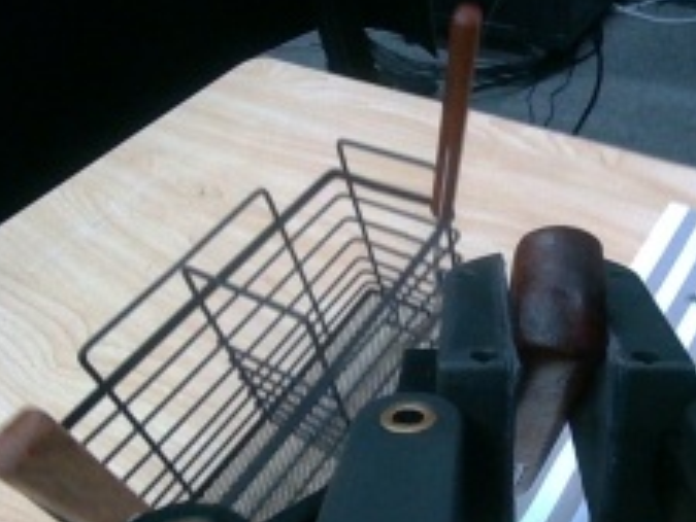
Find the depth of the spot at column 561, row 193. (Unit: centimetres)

50.4

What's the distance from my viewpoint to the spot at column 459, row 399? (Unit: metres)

0.076

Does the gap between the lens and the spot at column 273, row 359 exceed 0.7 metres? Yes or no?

no

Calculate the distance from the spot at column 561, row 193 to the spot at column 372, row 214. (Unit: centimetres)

14.9

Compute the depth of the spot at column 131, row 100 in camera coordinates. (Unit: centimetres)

157.4

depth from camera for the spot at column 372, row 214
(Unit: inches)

21.1

